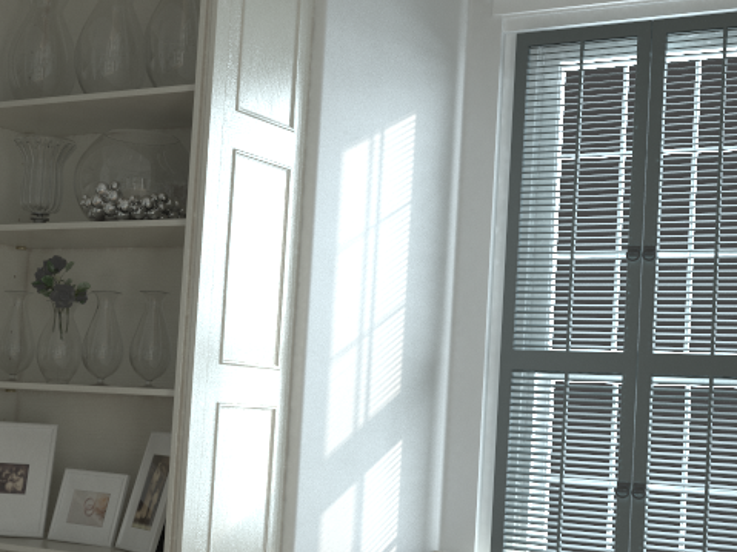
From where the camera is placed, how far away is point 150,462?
3.49 meters

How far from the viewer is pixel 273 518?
341 centimetres

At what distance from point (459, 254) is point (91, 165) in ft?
4.03

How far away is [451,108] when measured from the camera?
416cm

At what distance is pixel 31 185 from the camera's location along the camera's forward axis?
12.1 ft

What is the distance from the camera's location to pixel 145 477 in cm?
348

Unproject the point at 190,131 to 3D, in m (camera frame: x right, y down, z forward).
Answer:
(-0.48, -0.39, 3.74)

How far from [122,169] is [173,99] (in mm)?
216

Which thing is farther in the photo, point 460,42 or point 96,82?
point 460,42

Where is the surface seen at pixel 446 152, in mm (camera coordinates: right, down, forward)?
(238, -371, 4137)

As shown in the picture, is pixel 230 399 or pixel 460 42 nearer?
pixel 230 399

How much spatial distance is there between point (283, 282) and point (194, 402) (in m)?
0.45

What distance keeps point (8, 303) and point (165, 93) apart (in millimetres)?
936

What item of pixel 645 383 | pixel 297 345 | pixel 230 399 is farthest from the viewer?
pixel 645 383

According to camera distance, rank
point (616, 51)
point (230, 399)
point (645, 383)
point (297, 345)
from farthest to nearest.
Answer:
point (616, 51)
point (645, 383)
point (297, 345)
point (230, 399)

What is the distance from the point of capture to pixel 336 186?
361cm

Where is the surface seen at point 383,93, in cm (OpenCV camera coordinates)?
(4, -51, 382)

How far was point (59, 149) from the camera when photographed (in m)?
3.71

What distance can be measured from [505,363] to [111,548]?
4.18 ft

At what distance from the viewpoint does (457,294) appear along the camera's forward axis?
13.7 ft

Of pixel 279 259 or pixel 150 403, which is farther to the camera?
pixel 150 403

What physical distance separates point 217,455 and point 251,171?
70 cm

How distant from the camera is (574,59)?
4.12m
